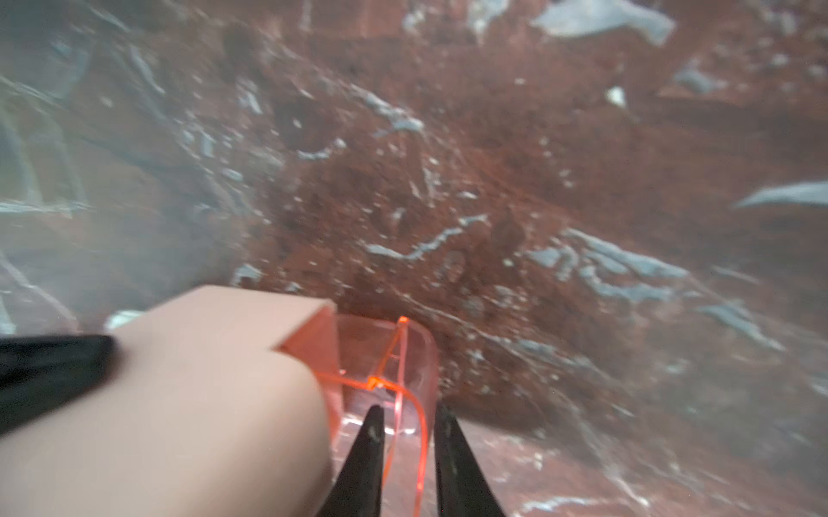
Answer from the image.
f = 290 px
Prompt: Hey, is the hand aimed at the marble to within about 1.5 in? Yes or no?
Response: No.

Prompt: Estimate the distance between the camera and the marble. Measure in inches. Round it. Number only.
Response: 3

